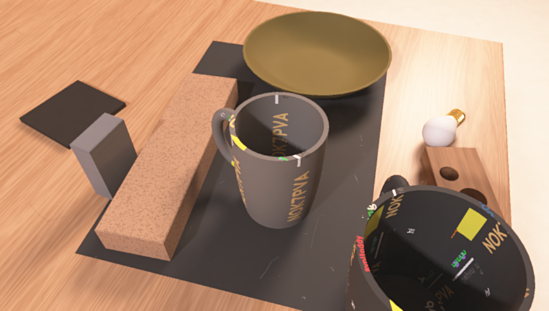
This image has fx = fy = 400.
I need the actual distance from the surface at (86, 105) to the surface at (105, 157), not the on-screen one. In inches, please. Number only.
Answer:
5
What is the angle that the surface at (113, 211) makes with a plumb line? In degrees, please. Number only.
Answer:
90
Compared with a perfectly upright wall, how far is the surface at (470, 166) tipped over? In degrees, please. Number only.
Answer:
90
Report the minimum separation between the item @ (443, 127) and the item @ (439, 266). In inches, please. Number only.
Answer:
5
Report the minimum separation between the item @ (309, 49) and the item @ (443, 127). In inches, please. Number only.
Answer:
3
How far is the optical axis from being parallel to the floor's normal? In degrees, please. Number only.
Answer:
42
